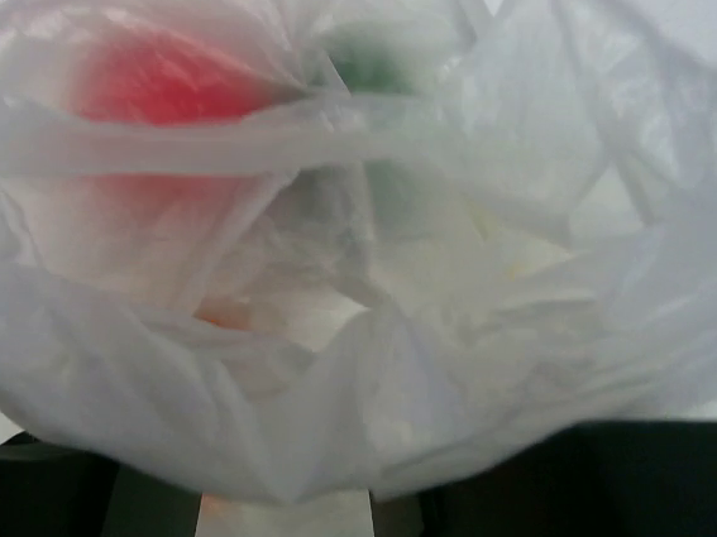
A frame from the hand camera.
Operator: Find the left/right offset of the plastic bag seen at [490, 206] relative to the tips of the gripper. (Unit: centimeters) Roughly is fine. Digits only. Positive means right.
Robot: 9
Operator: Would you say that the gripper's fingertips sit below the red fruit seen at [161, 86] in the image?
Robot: Yes
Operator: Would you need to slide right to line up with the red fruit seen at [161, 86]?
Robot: No
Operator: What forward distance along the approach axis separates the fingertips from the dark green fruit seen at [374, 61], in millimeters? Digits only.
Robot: 137
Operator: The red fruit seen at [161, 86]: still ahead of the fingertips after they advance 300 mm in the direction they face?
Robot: No
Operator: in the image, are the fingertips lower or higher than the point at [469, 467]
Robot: Higher
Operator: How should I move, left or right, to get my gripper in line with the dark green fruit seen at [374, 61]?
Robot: right
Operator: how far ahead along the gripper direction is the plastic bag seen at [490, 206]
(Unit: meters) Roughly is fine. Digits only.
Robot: 0.10
